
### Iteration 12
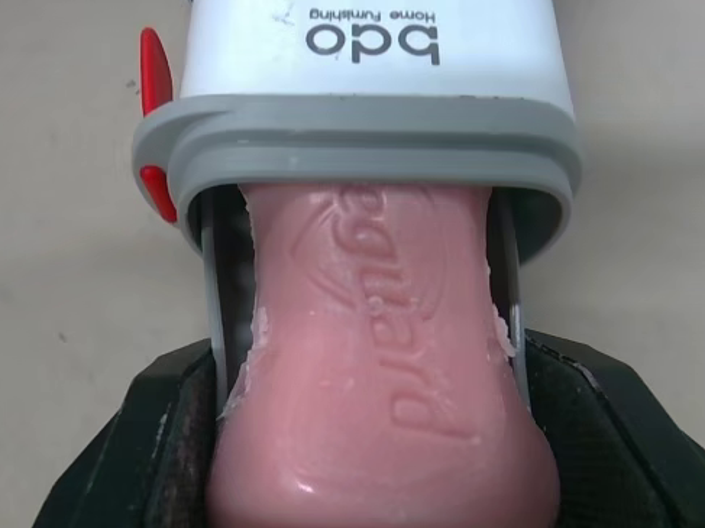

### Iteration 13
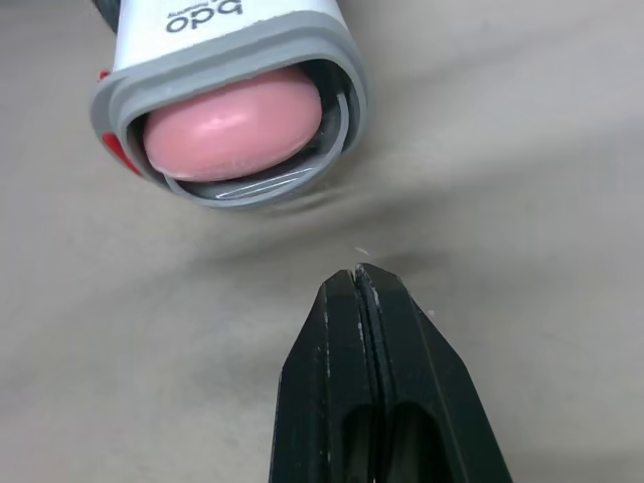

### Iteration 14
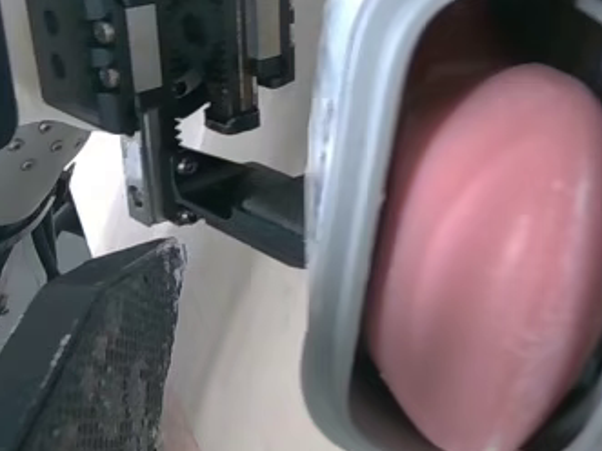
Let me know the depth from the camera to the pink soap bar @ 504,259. 6.1 cm.
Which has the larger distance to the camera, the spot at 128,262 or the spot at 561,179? The spot at 128,262.
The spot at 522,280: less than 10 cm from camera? Yes.
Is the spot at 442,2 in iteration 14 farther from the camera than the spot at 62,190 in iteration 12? No.
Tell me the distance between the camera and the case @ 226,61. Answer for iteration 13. 9.6 cm.
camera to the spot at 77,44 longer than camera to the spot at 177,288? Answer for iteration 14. Yes.
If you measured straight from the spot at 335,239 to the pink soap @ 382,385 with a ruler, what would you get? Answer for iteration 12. 2.1 cm.
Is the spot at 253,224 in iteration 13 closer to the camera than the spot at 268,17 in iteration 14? Yes.
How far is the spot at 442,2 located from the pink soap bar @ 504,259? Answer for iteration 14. 2.6 cm.
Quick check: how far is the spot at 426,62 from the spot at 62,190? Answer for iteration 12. 8.5 cm.
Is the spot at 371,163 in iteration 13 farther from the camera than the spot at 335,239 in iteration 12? Yes.
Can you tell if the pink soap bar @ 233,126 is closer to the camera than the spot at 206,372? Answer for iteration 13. Yes.
